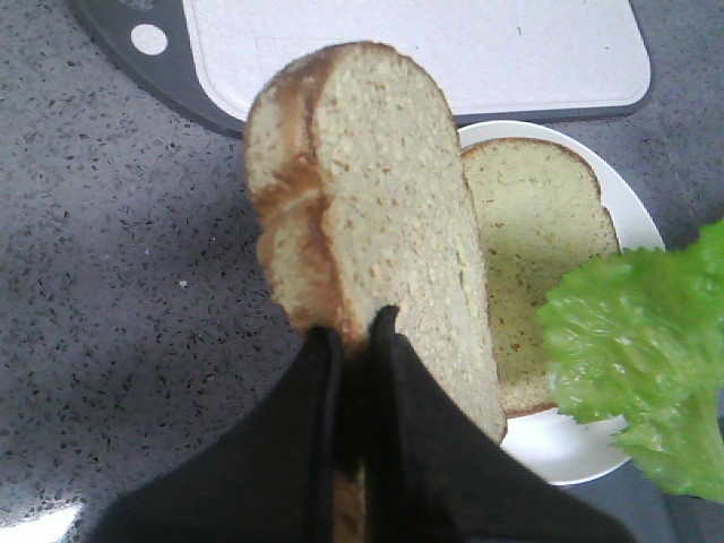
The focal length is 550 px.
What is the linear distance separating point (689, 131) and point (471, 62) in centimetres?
18.1

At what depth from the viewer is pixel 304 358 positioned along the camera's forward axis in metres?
0.104

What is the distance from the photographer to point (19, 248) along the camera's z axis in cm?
21.5

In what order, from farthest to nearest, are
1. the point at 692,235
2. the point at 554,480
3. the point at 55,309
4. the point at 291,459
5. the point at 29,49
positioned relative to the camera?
the point at 692,235
the point at 554,480
the point at 29,49
the point at 55,309
the point at 291,459

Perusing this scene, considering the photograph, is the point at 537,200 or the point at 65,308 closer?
the point at 65,308

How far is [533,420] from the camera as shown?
27.4 cm

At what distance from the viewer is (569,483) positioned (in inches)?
10.16

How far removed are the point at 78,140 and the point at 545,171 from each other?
8.99 inches

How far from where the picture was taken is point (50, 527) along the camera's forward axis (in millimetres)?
196

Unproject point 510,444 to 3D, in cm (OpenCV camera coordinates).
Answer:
(7.0, 9.4, 26.5)

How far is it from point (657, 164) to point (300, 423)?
36.2 centimetres

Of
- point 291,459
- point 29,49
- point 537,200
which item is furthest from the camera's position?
point 537,200

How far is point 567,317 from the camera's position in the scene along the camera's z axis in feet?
0.724

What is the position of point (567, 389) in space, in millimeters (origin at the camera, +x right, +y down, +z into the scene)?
(84, 59, 229)

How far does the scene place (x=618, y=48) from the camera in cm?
37.3

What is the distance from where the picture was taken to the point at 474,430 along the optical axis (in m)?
0.081

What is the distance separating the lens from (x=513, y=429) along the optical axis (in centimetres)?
26.8

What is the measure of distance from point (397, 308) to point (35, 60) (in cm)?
20.3

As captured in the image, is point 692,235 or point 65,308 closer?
point 65,308

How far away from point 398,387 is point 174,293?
0.540ft

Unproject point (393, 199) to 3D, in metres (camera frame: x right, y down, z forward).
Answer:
(0.007, -0.011, 0.135)

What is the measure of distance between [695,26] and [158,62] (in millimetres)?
397

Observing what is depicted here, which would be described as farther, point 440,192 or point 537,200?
point 537,200
